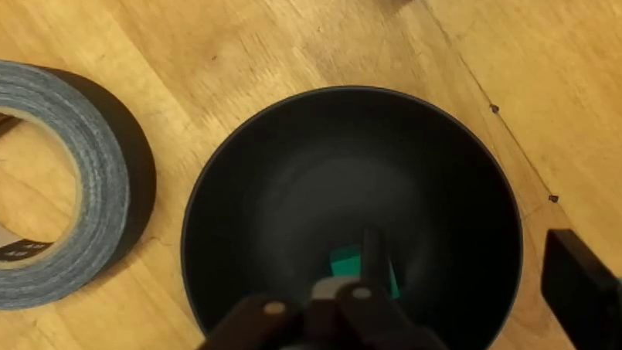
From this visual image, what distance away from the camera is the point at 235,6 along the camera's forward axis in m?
0.339

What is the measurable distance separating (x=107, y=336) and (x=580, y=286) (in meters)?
0.307

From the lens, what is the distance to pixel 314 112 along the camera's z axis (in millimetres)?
294

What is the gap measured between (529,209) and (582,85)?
0.272 ft

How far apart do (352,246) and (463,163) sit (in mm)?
91

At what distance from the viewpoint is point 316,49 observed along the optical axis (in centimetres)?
34.0

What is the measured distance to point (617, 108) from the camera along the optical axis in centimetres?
33.6

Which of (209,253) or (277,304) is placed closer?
(277,304)

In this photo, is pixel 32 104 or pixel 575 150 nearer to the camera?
pixel 32 104

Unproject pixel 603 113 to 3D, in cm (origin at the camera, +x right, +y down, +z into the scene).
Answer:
(18.1, -3.8, 33.6)

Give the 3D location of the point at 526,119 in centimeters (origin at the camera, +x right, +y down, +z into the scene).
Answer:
(13.3, -3.4, 33.9)

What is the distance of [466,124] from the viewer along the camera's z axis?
340mm

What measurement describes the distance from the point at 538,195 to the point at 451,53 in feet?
0.340

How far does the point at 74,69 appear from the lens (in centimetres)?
34.7

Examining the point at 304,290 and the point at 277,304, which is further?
the point at 304,290

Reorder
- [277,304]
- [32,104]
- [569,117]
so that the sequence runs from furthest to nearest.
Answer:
[569,117] → [32,104] → [277,304]

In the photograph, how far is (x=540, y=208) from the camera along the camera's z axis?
344mm

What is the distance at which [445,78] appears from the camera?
13.32 inches

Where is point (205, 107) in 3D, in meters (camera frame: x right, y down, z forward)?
(-0.062, -0.040, 0.346)

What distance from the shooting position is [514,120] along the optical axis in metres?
0.339

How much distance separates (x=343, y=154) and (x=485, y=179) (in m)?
0.089

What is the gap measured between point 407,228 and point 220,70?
5.75 inches

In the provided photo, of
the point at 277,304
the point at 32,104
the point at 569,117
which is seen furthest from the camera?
the point at 569,117
